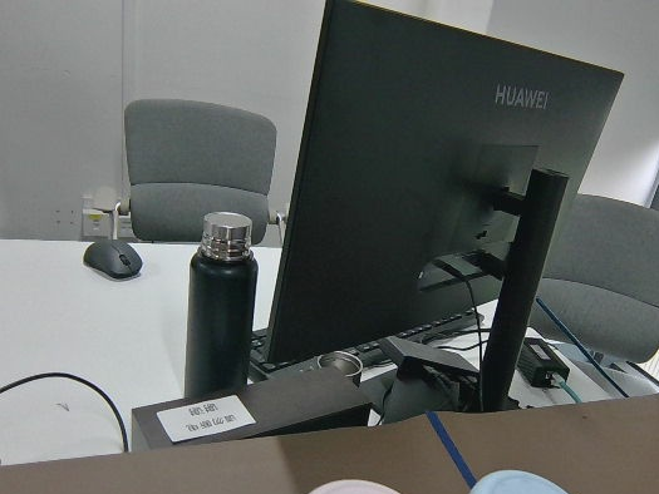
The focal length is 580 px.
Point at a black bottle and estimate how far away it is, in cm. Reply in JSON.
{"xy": [224, 263], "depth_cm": 60.2}
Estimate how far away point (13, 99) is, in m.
1.876
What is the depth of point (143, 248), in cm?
102.8
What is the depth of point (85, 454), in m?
0.576
